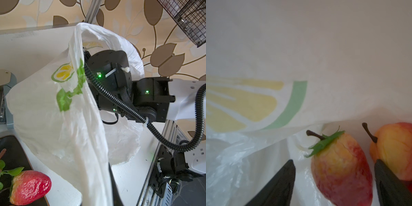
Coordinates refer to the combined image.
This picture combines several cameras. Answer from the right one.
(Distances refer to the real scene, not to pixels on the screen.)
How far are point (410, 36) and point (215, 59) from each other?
0.336 metres

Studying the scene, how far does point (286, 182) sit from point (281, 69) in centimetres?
15.4

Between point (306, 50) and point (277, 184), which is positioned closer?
point (277, 184)

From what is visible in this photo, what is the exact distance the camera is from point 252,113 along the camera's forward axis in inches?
7.54

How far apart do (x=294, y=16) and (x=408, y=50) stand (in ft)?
0.684

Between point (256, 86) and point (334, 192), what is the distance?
175mm

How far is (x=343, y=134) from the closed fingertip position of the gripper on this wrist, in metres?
0.027

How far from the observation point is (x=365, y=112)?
14.0cm

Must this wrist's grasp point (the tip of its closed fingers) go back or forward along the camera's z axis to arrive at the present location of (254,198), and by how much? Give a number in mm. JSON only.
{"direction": "back", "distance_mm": 26}

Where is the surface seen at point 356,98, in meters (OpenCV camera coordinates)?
(0.066, -0.005, 0.149)

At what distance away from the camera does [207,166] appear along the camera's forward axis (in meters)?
0.185

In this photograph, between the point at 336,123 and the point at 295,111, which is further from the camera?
the point at 295,111

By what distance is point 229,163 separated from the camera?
0.583 ft

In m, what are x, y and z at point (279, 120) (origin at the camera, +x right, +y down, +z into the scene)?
(-0.039, 0.023, 0.175)

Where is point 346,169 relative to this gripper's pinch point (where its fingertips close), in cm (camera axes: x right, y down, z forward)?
(1.0, 0.1, -0.5)

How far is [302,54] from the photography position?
195 millimetres

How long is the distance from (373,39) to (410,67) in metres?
0.069

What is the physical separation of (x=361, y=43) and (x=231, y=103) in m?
0.221

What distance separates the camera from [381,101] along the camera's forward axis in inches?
5.39

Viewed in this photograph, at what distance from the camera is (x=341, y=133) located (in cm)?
10.6

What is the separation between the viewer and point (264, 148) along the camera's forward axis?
171 millimetres

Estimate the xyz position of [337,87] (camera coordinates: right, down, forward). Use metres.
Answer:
(0.043, -0.021, 0.161)

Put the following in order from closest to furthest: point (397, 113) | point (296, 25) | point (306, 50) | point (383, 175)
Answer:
1. point (383, 175)
2. point (397, 113)
3. point (306, 50)
4. point (296, 25)

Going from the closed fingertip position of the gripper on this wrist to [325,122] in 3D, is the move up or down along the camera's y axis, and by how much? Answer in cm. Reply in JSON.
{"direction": "up", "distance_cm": 2.4}

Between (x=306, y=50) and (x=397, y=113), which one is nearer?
(x=397, y=113)

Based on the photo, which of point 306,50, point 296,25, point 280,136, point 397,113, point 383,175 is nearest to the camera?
point 383,175

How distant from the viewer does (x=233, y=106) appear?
8.10 inches
